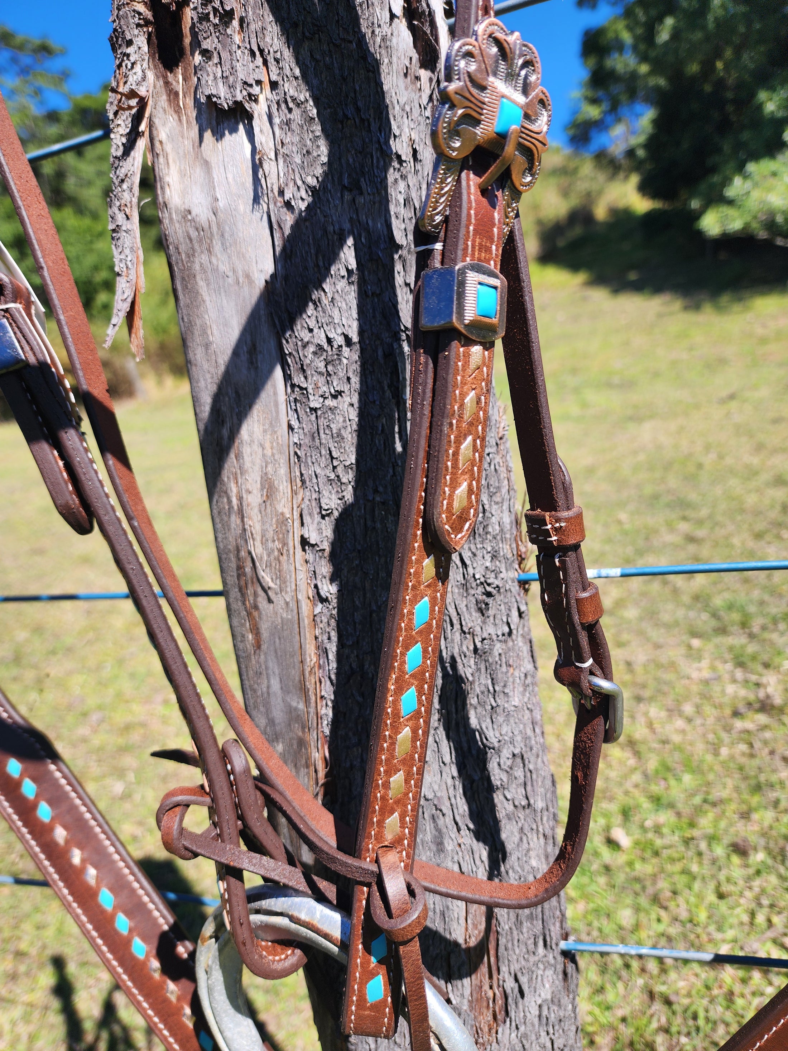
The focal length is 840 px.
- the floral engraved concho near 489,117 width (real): 4.5 cm
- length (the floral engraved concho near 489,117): 8.8 cm
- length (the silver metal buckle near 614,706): 3.1 cm
